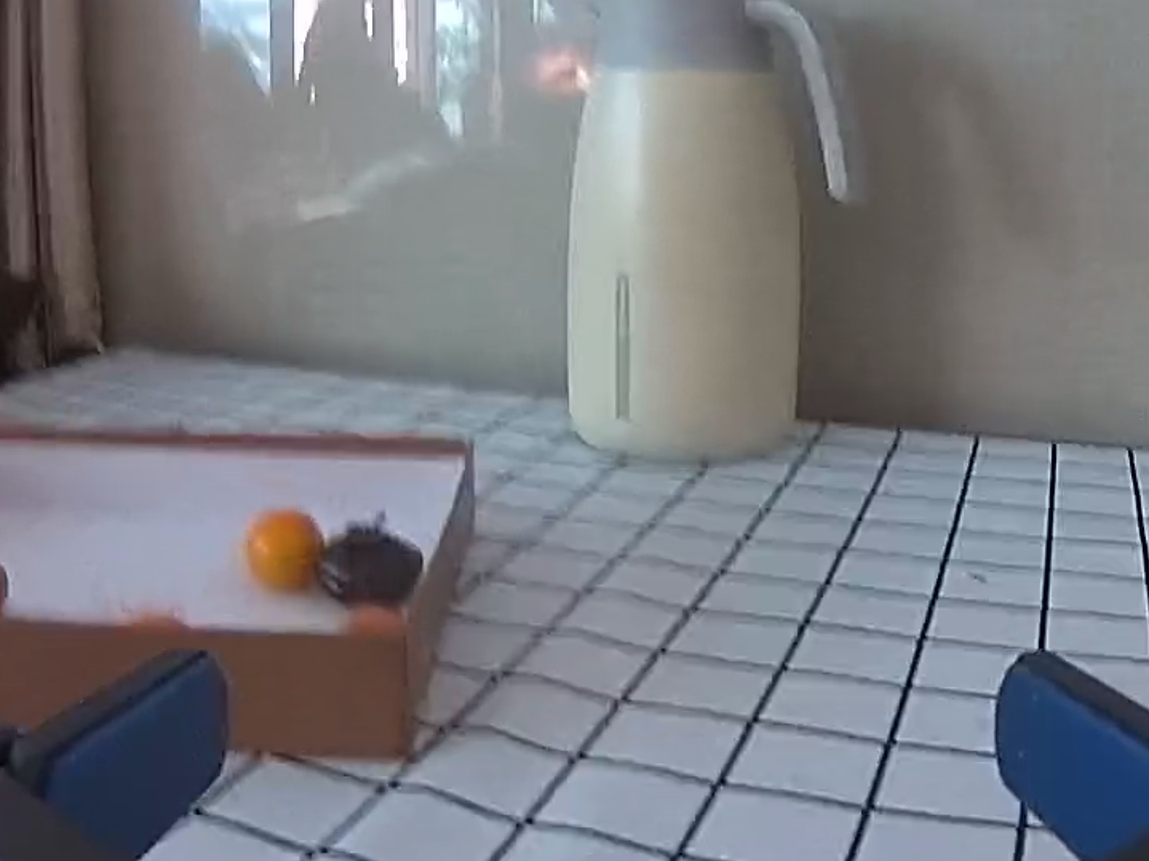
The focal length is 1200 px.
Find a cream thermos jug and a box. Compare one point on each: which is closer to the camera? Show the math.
Cream thermos jug: pixel (684, 313), depth ≈ 64.2 cm
Box: pixel (106, 531), depth ≈ 54.0 cm
Depths: 54.0 < 64.2
Answer: box
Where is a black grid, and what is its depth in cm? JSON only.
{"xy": [710, 695], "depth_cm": 41.6}
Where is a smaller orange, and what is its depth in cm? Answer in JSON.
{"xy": [285, 545], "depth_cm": 48.2}
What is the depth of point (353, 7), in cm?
83.8
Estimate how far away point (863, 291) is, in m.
0.748
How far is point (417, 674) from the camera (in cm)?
38.0
